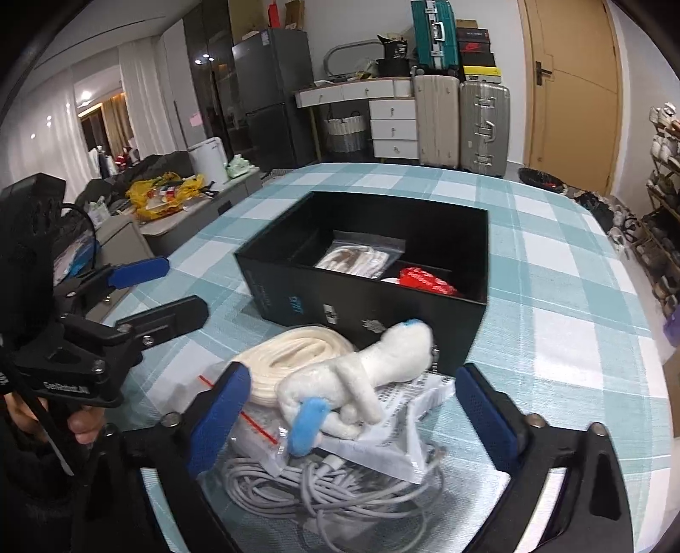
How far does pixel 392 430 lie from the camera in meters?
0.122

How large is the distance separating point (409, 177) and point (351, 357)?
17.58 inches

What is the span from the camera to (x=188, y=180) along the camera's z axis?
30.73 inches

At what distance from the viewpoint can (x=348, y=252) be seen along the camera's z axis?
250 millimetres

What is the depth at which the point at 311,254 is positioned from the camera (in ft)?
0.896

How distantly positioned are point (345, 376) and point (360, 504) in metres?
0.063

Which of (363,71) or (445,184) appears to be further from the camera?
(363,71)

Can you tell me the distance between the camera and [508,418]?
6.6 centimetres

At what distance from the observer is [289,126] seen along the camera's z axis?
185.7 cm

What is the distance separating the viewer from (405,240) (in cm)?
24.9

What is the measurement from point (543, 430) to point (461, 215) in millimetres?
189

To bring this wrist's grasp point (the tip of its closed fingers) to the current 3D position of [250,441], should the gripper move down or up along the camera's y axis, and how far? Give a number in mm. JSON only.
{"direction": "down", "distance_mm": 41}

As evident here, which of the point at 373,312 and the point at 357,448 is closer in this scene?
the point at 357,448

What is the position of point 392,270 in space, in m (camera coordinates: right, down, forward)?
(0.039, -0.024, 0.259)

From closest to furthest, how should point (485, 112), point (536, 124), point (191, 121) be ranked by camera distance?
point (485, 112) < point (536, 124) < point (191, 121)

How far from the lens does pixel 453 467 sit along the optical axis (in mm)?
124

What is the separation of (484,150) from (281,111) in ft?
5.418

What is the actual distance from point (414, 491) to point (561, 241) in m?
0.362

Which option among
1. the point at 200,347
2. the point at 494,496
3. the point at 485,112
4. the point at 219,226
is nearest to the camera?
the point at 494,496

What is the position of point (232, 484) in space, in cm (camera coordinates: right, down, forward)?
(-7.1, 11.1, 11.1)

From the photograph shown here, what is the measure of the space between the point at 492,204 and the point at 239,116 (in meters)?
2.721

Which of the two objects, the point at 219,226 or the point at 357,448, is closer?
the point at 357,448

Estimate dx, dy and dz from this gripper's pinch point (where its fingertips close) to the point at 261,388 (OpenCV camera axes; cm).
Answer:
(-5.2, 1.5, 0.2)

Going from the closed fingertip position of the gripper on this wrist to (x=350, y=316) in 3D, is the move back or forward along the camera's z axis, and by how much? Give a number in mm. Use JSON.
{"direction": "forward", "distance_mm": 45}

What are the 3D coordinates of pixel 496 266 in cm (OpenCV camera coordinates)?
(15.6, -3.0, 25.2)

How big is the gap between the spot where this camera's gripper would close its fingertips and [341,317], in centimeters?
5.5

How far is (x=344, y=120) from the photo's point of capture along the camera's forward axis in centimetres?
167.8
